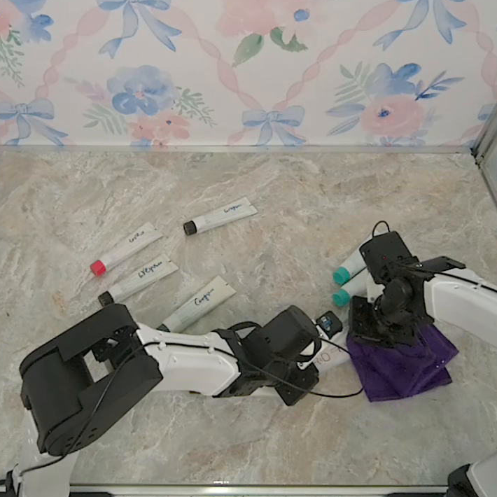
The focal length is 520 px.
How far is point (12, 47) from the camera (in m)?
1.061
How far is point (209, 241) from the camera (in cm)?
106.7
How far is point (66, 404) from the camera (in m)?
0.485
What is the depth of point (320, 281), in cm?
101.7
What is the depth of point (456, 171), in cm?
119.9
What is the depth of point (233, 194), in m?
1.155
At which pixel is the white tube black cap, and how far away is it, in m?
(243, 209), 1.114 m
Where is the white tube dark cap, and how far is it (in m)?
(159, 268), 1.023 m
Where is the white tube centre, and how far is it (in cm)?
(220, 291), 99.3 cm
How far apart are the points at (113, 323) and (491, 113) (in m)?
1.050
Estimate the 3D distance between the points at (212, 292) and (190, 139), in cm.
41.8
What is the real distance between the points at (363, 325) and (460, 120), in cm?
63.7
